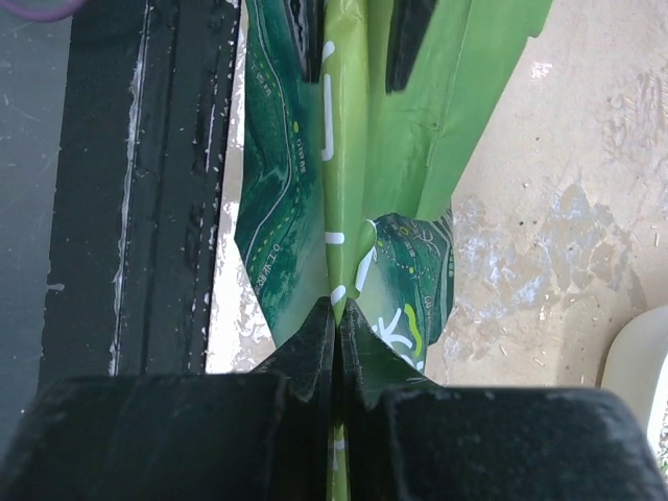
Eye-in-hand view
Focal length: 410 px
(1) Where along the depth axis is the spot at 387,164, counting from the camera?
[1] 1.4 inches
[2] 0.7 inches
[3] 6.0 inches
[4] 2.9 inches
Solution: [3] 6.0 inches
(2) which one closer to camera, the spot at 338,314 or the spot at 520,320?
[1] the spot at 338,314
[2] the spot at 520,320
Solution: [1] the spot at 338,314
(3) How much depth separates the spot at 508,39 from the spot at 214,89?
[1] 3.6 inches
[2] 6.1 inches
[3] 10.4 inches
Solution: [2] 6.1 inches
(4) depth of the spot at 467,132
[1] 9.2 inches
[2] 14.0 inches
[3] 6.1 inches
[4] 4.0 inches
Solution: [3] 6.1 inches
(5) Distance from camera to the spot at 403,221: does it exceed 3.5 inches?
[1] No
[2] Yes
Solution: [2] Yes
